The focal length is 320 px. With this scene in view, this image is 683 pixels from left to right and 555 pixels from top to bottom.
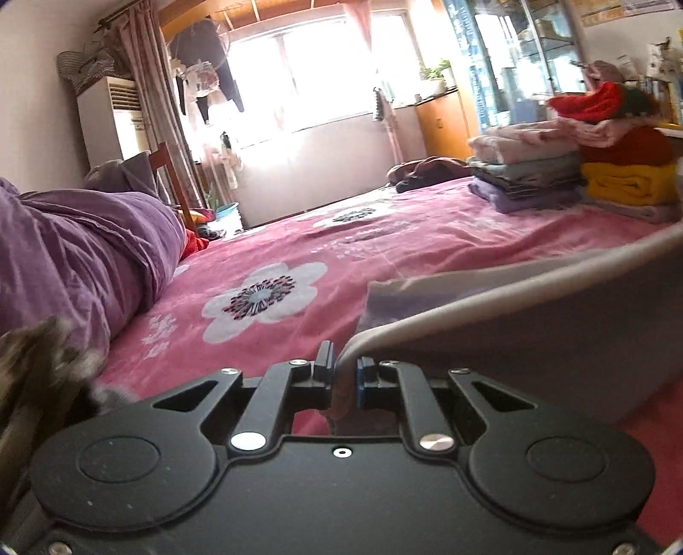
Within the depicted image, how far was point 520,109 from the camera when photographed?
155.5 cm

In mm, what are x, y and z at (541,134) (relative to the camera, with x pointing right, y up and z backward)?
(348, 251, -441)

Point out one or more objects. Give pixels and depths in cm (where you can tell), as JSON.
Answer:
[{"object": "purple duvet", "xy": [81, 252], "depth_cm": 38.0}, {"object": "grey garment", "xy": [533, 336]}, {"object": "pink flowered bedspread", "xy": [264, 255], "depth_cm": 68.3}, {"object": "brown garment", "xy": [427, 169], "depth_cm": 102.4}]

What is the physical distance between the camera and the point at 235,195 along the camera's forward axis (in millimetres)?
3097

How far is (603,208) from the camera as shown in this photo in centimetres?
41.6

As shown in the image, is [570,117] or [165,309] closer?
[570,117]

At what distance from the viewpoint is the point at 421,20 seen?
249.4cm

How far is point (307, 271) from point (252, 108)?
303.0 cm

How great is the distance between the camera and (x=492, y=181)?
563 millimetres

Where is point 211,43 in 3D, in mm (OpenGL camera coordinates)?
(-1072, 1901, -1902)

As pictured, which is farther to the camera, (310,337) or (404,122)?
(404,122)

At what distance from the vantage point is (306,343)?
31.3 cm

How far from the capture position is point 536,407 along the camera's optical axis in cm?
6.5

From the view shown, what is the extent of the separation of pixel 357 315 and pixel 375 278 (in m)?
0.10

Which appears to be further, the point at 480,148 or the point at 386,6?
the point at 386,6

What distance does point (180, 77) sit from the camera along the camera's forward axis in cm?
187.7

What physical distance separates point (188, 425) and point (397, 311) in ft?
0.87

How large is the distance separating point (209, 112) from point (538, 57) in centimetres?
283.1
